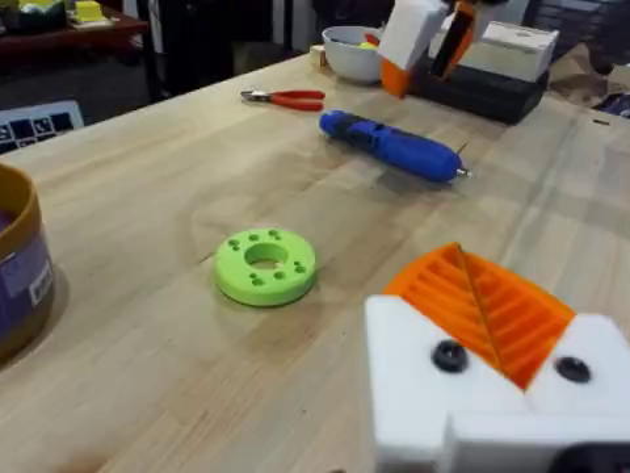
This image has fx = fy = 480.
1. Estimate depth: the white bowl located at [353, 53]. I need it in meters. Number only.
0.822
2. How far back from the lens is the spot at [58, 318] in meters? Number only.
0.380
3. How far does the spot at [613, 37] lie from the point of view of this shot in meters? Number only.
1.172
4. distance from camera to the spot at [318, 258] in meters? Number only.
0.454
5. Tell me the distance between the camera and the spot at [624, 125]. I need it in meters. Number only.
0.787
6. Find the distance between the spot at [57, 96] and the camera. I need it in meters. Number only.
3.230
